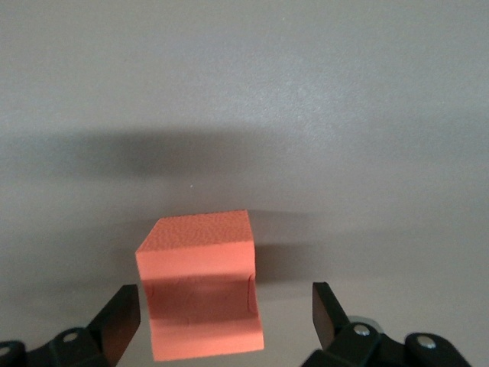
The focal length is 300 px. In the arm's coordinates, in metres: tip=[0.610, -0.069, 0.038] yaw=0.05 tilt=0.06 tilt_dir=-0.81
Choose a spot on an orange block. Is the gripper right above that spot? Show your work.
Orange block: at (200, 294)
Going straight down, the gripper lands at: (226, 292)
Offset right in the picture ≈ -0.012 m
Offset up in the picture ≈ 0.011 m
Picture right, in the arm's axes = (cos(yaw), sin(yaw)) = (cos(0.05), sin(0.05)) = (0.999, 0.050)
Picture up, in the arm's axes = (-sin(yaw), cos(yaw)) = (-0.050, 0.999)
Move = offset right × picture right + offset up × picture up = -0.012 × (0.999, 0.050) + 0.011 × (-0.050, 0.999) = (-0.013, 0.010) m
New position = tip + move = (0.610, -0.069) + (-0.013, 0.010) = (0.597, -0.059) m
Length of the move = √((-0.013)² + 0.010²) = 0.016 m
Lined up (within 0.02 m)? 0.016 < 0.02, so yes
